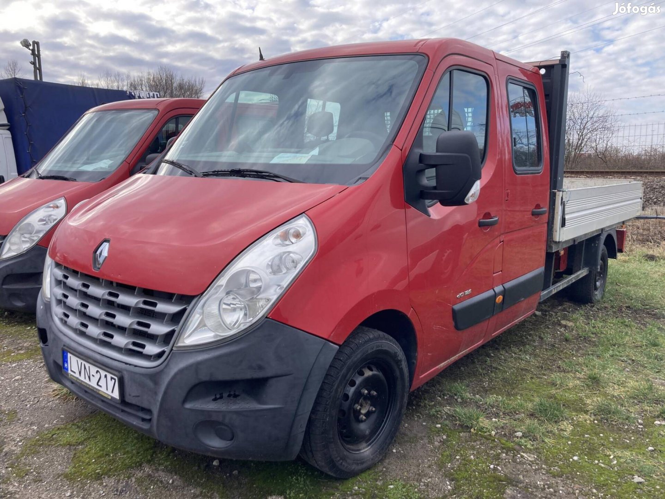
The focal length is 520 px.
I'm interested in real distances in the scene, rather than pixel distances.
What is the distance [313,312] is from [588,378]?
2805 mm

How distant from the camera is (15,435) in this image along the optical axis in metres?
2.91

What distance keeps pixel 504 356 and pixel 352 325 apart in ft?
8.23

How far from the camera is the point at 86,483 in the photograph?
8.23 feet

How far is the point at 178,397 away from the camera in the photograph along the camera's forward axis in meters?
2.05

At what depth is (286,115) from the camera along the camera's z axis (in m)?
3.00

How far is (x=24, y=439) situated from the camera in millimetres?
2875

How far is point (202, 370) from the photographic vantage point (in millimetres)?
2010

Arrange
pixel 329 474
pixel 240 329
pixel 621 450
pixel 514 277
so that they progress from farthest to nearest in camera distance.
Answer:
pixel 514 277
pixel 621 450
pixel 329 474
pixel 240 329

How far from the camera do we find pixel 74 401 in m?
3.29

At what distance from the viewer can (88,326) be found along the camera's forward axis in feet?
7.75

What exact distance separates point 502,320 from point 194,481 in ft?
7.58

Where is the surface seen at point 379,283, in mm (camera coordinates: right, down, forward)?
(220, 161, 2420)

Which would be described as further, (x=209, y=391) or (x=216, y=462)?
(x=216, y=462)

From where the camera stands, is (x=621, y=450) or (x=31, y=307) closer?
(x=621, y=450)

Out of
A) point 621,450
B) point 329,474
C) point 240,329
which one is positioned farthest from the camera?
point 621,450

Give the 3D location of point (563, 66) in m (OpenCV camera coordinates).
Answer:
(2.00, -1.59, 4.48)

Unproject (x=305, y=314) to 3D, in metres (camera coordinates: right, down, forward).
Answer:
(-0.11, 0.27, 2.10)

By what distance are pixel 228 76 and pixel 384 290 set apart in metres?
2.21

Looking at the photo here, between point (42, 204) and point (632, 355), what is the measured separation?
5.28 meters

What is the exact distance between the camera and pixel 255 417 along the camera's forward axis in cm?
208

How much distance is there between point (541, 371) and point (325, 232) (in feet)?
8.84
